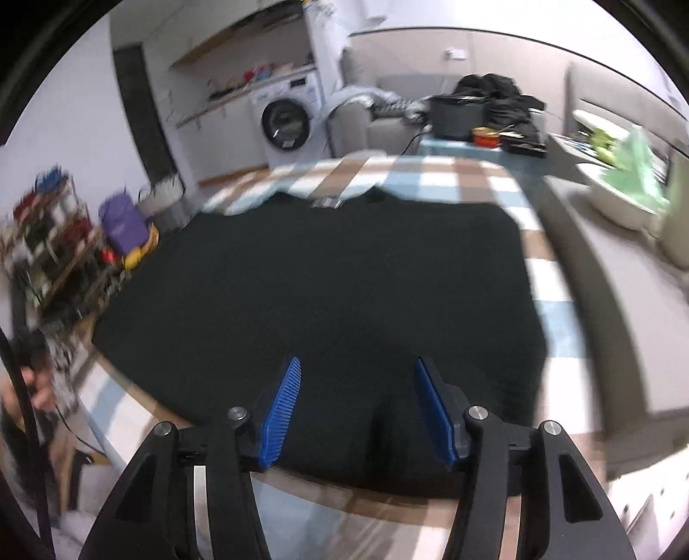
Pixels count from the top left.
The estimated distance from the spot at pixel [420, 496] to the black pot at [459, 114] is 1.310 m.
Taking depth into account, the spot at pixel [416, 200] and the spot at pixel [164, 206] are 1.756 m apart.
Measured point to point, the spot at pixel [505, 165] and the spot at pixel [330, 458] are 1.195 m apart.
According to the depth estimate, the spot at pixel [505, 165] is 0.893 m from the camera.
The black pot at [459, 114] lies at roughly 0.923 m from the camera.
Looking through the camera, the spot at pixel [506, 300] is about 0.192 m away.
